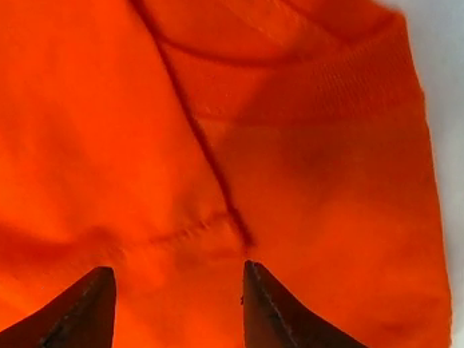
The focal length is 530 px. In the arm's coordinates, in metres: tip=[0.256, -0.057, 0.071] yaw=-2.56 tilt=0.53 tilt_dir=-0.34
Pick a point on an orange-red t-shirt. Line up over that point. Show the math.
Orange-red t-shirt: at (31, 83)
Going straight down, the gripper lands at: (222, 211)
Error right in the image ~ -0.068 m
Error up in the image ~ 0.041 m
Image right, in the arm's axes = (cos(yaw), sin(yaw)) = (cos(-2.56), sin(-2.56)) = (-0.836, -0.549)
Image up, in the arm's axes = (-sin(yaw), cos(yaw)) = (0.549, -0.836)
Move = error right * image right + error up * image up = -0.068 * (-0.836, -0.549) + 0.041 * (0.549, -0.836) = (0.079, 0.003) m
Target = tip + move = (0.256, -0.057) + (0.079, 0.003) = (0.335, -0.054) m
Length of the move = sqrt(0.079**2 + 0.003**2) = 0.079 m
Lined up to begin with (within 0.02 m)? 0.079 >= 0.02, so no
